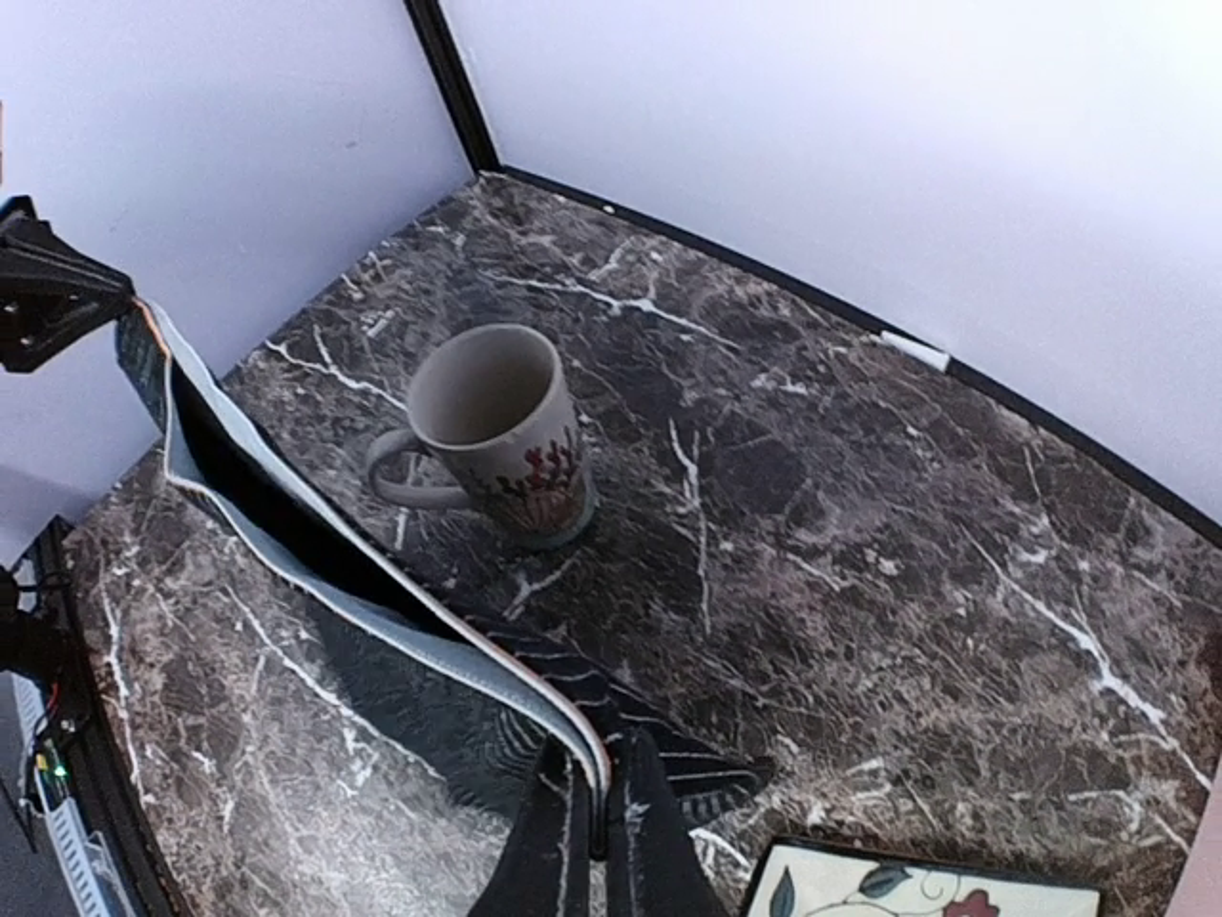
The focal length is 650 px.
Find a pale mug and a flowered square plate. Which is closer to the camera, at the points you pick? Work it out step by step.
Pale mug: at (489, 405), depth ≈ 40.8 cm
Flowered square plate: at (804, 877), depth ≈ 28.8 cm
Comparison: 28.8 < 40.8
Answer: flowered square plate
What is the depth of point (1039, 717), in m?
0.310
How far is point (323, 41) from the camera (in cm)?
59.3
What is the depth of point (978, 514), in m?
0.393
